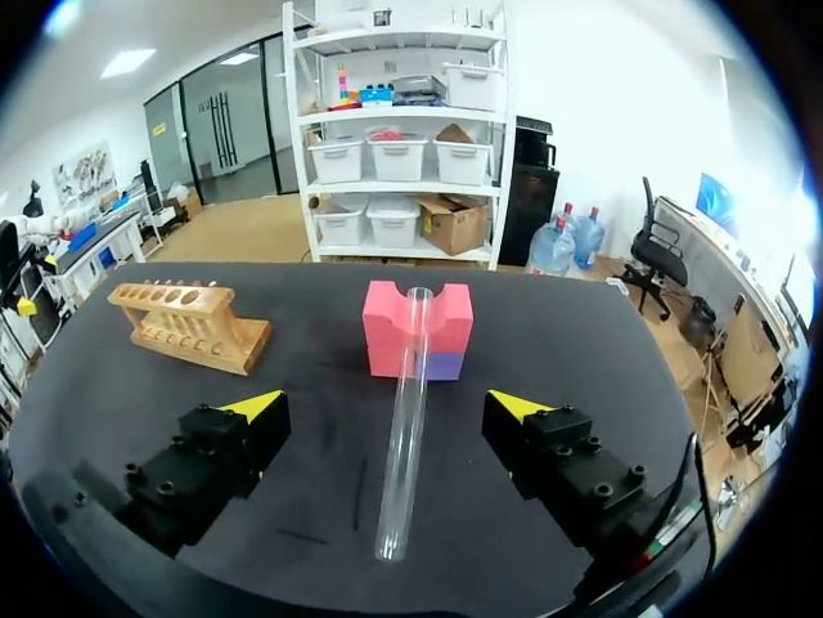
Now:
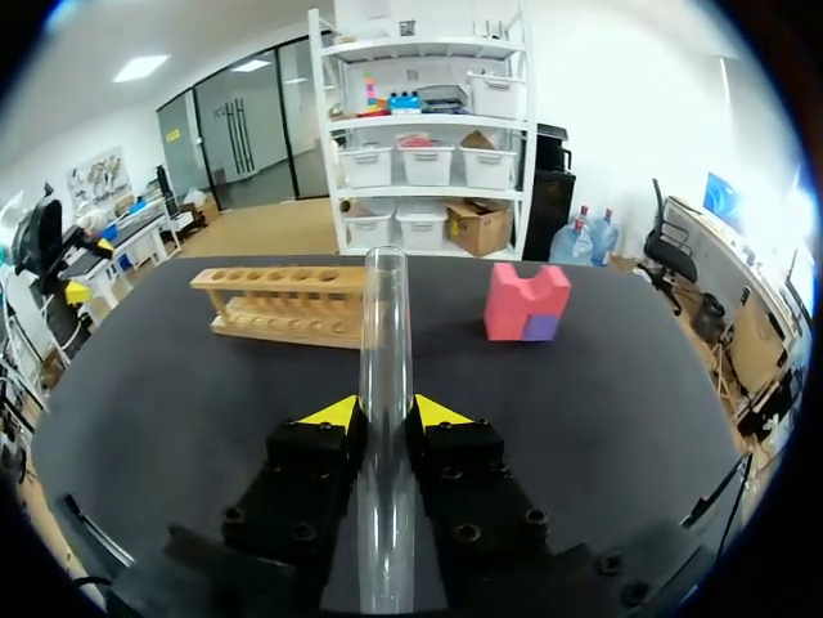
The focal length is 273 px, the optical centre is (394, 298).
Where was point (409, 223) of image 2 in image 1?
[380, 220]
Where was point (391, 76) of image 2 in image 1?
[369, 68]
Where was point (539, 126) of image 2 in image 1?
[519, 119]
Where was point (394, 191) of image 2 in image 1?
[364, 186]
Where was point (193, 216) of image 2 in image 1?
[176, 211]
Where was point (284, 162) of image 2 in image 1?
[268, 156]
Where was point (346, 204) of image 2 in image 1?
[315, 200]
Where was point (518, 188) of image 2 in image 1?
[496, 184]
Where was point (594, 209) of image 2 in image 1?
[579, 207]
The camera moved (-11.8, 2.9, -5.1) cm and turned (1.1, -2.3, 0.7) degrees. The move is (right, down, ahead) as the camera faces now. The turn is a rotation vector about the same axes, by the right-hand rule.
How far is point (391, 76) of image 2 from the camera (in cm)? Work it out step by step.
Same point in image 1: (369, 68)
Lens distortion: too large to triangulate
Estimated depth ≈ 139.7 cm
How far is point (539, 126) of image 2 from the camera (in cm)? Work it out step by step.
Same point in image 1: (519, 119)
Lens distortion: too large to triangulate
Estimated depth ≈ 134.8 cm
